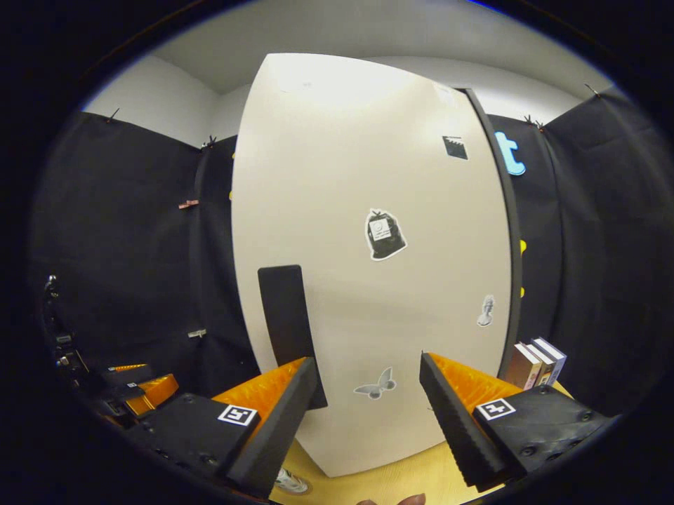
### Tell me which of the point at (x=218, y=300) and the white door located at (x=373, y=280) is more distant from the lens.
Farther: the point at (x=218, y=300)

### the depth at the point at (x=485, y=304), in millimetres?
Estimated at 246 millimetres.

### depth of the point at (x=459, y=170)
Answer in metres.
It's roughly 0.250 metres from the lens.

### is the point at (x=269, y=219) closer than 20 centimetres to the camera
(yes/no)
no

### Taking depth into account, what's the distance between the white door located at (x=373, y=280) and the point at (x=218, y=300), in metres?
I get 0.905 metres.

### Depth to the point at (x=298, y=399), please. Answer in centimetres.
The camera is 10.0 centimetres from the point at (x=298, y=399).

